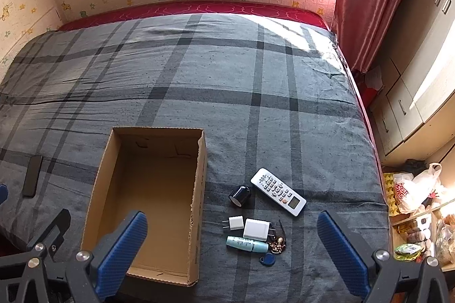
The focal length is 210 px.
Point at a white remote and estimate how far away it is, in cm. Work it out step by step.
Pixel: (278, 191)
Edges: (255, 173), (301, 209)
Size in pixels = sqrt((301 - 255)^2 + (209 - 173)^2) = 58 px
True size: about 13.7 cm
Distance from the camera = focal length * true size / size in pixels = 210 * 13.7 / 58 = 49.6 cm
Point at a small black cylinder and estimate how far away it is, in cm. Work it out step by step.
Pixel: (240, 195)
Edges: (233, 203), (249, 187)
Size in pixels = sqrt((249 - 233)^2 + (203 - 187)^2) = 23 px
True size: about 5.1 cm
Distance from the camera = focal length * true size / size in pixels = 210 * 5.1 / 23 = 46.6 cm
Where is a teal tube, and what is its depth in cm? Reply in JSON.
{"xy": [247, 244], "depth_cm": 39.3}
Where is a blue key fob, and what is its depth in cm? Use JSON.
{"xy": [267, 260], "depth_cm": 39.0}
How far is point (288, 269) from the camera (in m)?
0.381
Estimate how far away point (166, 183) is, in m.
0.470
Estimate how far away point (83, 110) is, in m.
0.579
